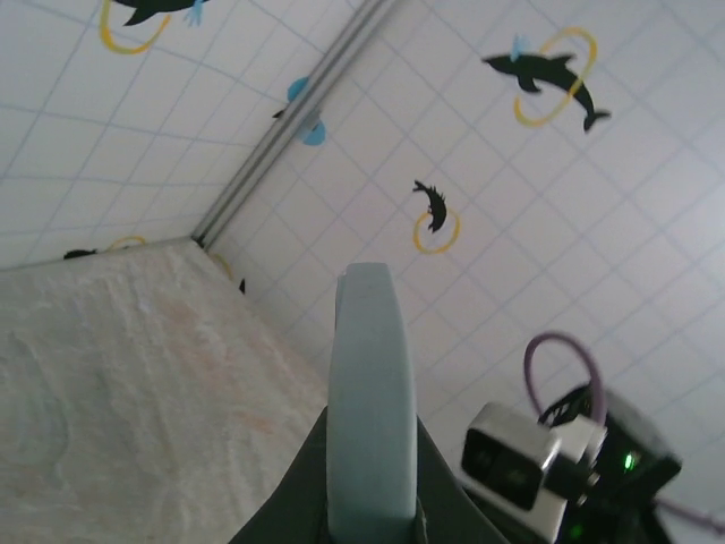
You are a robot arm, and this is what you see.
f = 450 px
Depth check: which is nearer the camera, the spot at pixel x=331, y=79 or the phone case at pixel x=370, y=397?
the phone case at pixel x=370, y=397
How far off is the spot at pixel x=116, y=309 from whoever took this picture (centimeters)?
53.7 centimeters
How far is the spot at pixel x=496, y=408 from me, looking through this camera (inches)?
9.5 inches
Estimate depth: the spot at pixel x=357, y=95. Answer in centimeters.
69.4 centimeters
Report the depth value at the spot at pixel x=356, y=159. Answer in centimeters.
71.6 centimeters
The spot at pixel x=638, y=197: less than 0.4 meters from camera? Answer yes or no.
no
